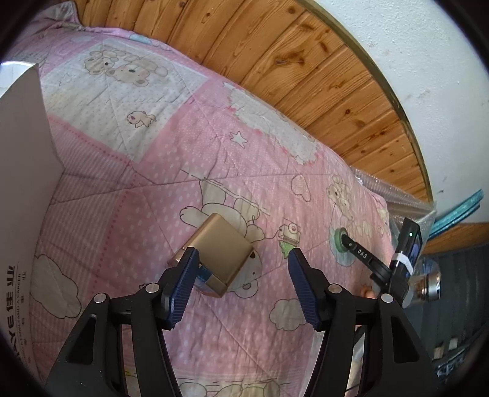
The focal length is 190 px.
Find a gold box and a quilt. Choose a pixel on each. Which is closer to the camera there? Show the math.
Gold box: at (218, 252), depth ≈ 13.9 cm
Quilt: at (171, 171), depth ≈ 19.0 cm
Comparison: 13.9 < 19.0
Answer: gold box
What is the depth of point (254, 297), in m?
0.187
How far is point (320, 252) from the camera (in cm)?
27.4
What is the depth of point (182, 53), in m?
0.274
